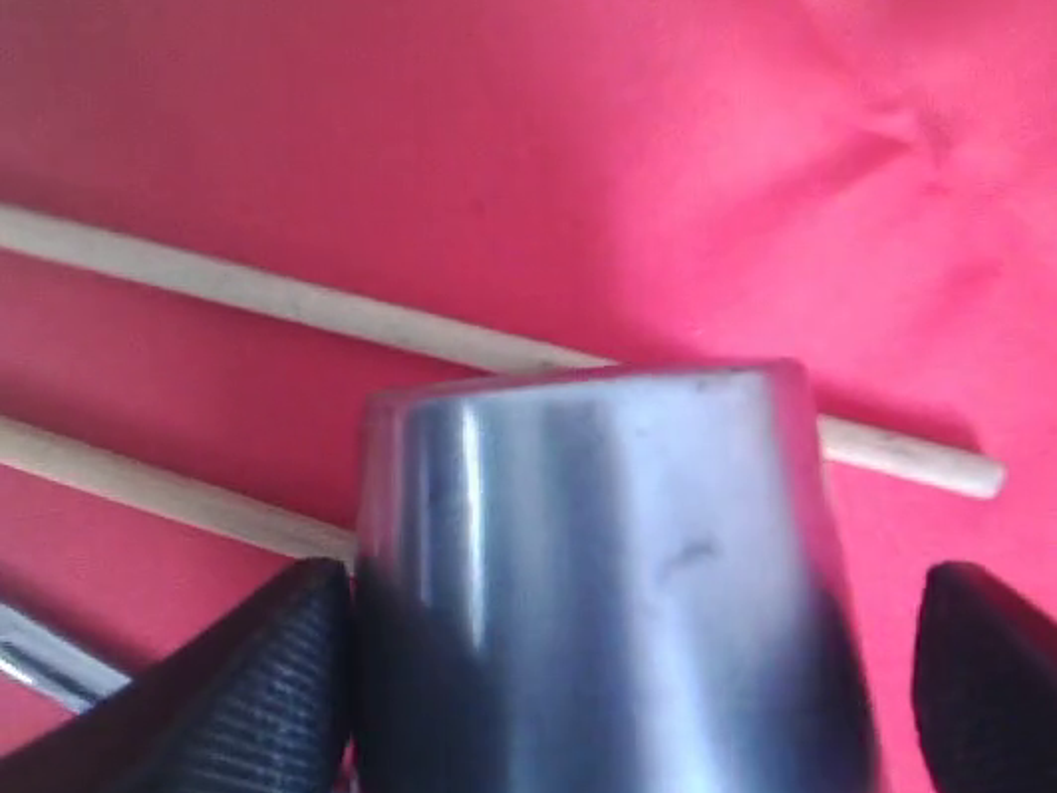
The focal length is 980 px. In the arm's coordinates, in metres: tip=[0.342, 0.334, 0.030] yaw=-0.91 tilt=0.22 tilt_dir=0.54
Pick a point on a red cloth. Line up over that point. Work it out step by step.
Red cloth: at (938, 159)
Spot straight below the gripper: (644, 633)
Offset right in the picture ≈ 0.051 m
Offset up in the picture ≈ 0.061 m
Picture right, in the arm's axes = (cos(yaw), sin(yaw)) = (cos(-0.91), sin(-0.91)) = (0.614, -0.790)
Picture up, in the arm's axes = (-sin(yaw), cos(yaw)) = (0.790, 0.614)
Move = offset right * picture right + offset up * picture up = 0.051 * (0.614, -0.790) + 0.061 * (0.790, 0.614) = (0.080, -0.003) m
New position = tip + move = (0.342, 0.334) + (0.080, -0.003) = (0.422, 0.331) m
Length of the move = sqrt(0.080^2 + (-0.003)^2) = 0.080 m
Already lined up (within 0.02 m)? 0.080 >= 0.02, so no
